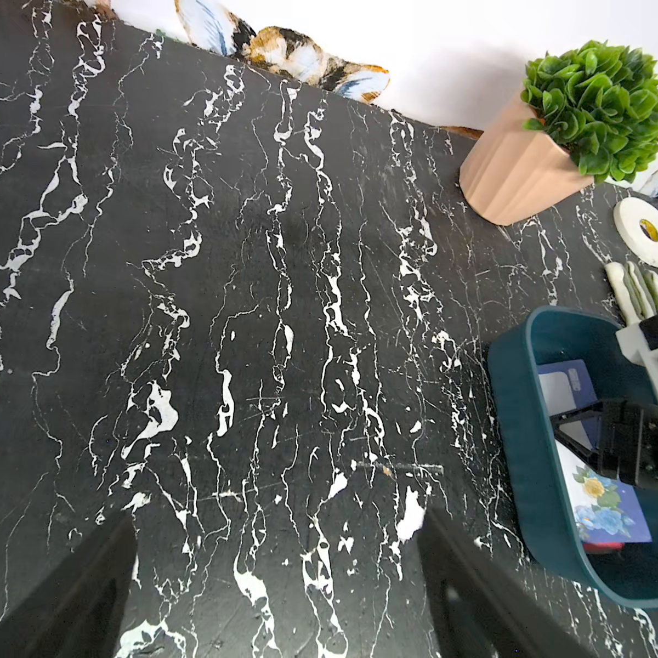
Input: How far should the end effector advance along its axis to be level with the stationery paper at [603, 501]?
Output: 7.5 inches.
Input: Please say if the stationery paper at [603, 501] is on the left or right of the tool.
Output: Right.
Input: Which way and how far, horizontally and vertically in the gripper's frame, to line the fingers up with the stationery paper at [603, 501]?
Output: Right by 12.8 inches; down by 9.0 inches.
